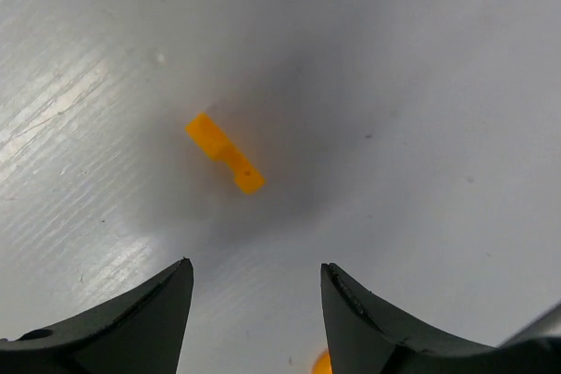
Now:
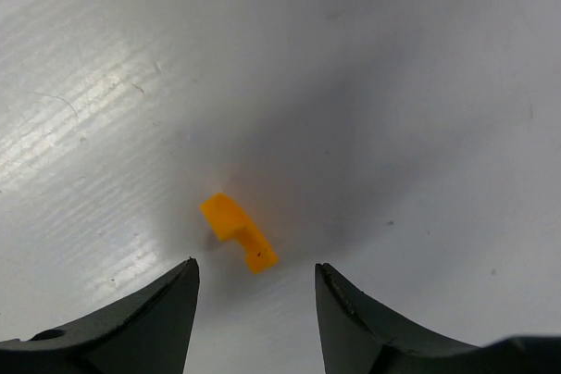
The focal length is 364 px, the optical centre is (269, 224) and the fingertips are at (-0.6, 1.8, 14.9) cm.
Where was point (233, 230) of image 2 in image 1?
[220, 150]
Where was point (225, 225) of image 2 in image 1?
[211, 142]
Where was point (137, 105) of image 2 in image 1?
[106, 29]
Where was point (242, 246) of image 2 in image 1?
[229, 166]
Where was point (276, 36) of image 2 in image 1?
out of view
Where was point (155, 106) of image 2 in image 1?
[125, 29]
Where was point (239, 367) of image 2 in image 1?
[239, 302]
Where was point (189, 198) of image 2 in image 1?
[171, 121]
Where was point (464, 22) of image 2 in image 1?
out of view
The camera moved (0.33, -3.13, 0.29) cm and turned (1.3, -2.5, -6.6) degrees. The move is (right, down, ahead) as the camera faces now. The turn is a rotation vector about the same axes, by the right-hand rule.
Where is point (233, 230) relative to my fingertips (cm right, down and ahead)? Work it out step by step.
Match in image 1: (220, 150)
Lens distortion: small
Corrected for the turn = (220, 150) rotated by (-1.3, 2.5, 6.6) degrees = (244, 155)
Parallax in y = 155 - 230 = -75 px
Pixels from centre = 155 - 224 = -69 px
Depth = (focal length * move down - pixels from centre * move ahead) / parallax = (364 * (-3.13) - (-69) * 0.29) / (-75) = (-1139.32 - (-20.01)) / (-75) = -1119.31 / (-75) = 14.9 cm
Right of the camera = (x - centre x) * depth / focal length = (233 - 269) * 14.9 / 364 = -1.5 cm
Down from the camera = (y - centre y) * depth / focal length = (230 - 224) * 14.9 / 364 = 0.2 cm
Offset = (right, down, depth) - fingertips = (-1.5, 0.2, 14.9) - (-0.6, 1.8, 14.9) = (-0.9, -1.6, 0.0) cm
Between the fingers? maybe
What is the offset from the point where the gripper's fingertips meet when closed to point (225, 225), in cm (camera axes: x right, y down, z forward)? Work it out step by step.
Match in image 1: (211, 142)
Lens distortion: small
Corrected for the turn = (211, 142) rotated by (-1.3, 2.5, 6.6) degrees = (237, 146)
Parallax in y = 146 - 225 = -79 px
Pixels from centre = 146 - 224 = -78 px
Depth = (focal length * move down - pixels from centre * move ahead) / parallax = (364 * (-3.13) - (-78) * 0.29) / (-79) = (-1139.32 - (-22.62)) / (-79) = -1116.7 / (-79) = 14.1 cm
Right of the camera = (x - centre x) * depth / focal length = (225 - 269) * 14.1 / 364 = -1.7 cm
Down from the camera = (y - centre y) * depth / focal length = (225 - 224) * 14.1 / 364 = 0.0 cm
Offset = (right, down, depth) - fingertips = (-1.7, 0.0, 14.1) - (-0.6, 1.8, 14.9) = (-1.1, -1.8, -0.8) cm
Between the fingers? maybe
